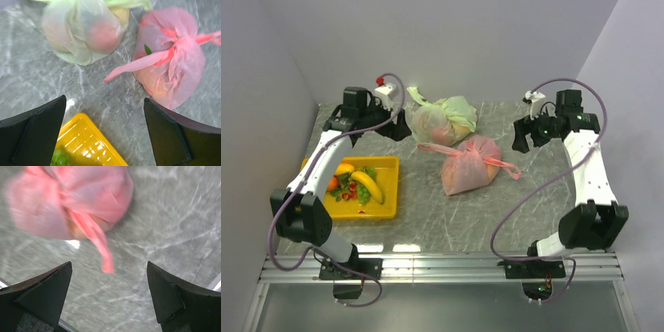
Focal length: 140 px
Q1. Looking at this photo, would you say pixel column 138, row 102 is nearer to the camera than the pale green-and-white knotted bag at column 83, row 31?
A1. no

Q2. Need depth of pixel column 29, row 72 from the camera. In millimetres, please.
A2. 356 millimetres

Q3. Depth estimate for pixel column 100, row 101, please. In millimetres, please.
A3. 382 millimetres

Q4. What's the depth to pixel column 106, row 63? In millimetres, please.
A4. 402 millimetres

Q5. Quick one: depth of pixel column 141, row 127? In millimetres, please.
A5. 395 millimetres

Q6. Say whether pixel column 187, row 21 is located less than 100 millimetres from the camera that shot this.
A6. no

